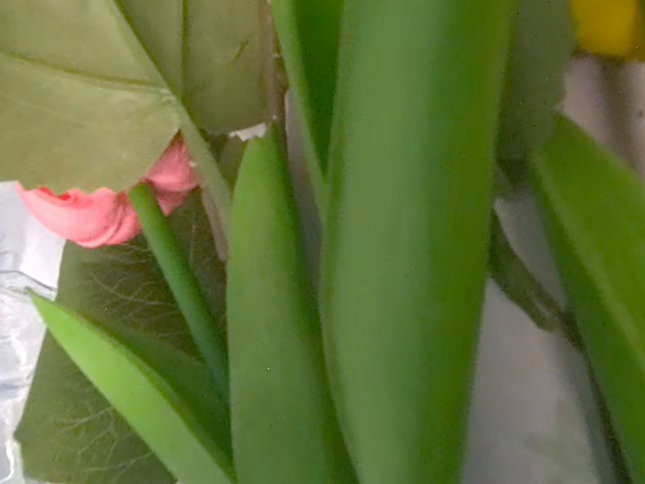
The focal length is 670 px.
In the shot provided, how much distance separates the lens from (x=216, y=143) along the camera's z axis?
0.399 feet

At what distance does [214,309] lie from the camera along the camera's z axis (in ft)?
0.405

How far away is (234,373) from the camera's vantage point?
106 mm

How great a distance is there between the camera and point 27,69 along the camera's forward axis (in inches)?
4.49

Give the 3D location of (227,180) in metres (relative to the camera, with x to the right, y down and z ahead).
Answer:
(-0.015, -0.009, 0.117)

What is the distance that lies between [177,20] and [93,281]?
5.0 cm

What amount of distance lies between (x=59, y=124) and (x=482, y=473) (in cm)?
8.7

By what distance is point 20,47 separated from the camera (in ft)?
0.373

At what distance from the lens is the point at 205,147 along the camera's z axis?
4.62 inches

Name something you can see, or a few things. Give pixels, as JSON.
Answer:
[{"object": "long green tulip leaf", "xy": [429, 149]}]

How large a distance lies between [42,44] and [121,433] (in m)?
0.064

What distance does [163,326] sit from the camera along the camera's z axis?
5.13 inches

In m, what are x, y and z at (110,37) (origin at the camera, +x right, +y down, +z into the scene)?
(-0.033, -0.030, 0.116)

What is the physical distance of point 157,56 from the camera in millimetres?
117
